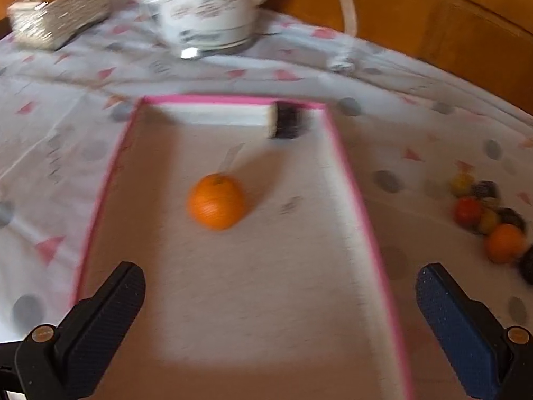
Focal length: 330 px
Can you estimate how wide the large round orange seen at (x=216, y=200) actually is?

0.040 m

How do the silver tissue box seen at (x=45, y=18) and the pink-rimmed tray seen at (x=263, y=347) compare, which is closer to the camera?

the pink-rimmed tray

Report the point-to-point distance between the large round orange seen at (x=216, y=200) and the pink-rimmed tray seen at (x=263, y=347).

0.101 m

